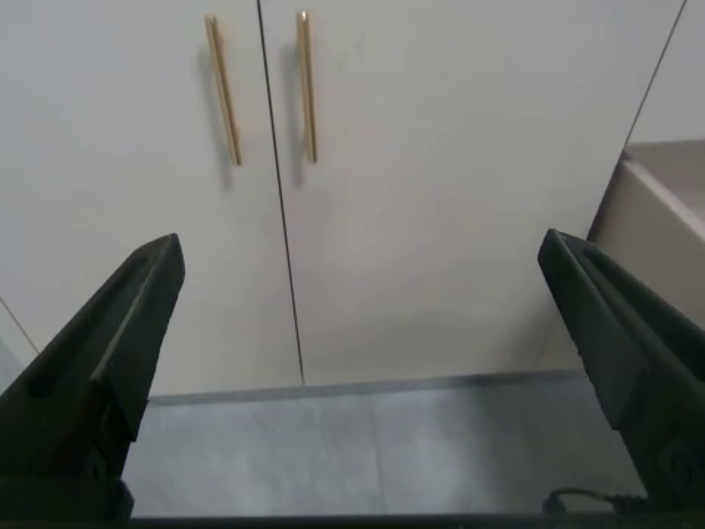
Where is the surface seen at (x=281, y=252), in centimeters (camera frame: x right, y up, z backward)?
(-9.1, 1.6, -59.7)

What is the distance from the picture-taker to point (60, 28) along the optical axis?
40.0 centimetres

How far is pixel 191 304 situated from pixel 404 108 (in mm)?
376

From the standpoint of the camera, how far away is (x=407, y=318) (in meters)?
0.712

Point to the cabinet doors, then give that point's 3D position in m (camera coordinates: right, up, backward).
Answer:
(265,175), at (-0.097, 0.098, -0.522)

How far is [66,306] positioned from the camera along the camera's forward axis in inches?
24.01

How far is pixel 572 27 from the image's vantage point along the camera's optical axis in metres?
0.461

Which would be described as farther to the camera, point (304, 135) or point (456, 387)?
point (456, 387)

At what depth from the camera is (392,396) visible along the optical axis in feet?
2.942

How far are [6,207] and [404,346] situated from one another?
0.566 m

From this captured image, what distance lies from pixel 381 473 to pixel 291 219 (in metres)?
0.485

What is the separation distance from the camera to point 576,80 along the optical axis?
0.498 meters

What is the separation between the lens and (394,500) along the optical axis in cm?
77.0

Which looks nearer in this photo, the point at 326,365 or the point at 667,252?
the point at 667,252

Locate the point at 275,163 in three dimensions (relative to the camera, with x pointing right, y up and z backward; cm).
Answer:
(-8.5, 11.0, -51.5)

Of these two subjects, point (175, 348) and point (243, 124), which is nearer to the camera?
point (243, 124)

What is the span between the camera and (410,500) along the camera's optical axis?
30.37 inches

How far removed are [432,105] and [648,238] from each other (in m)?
0.313
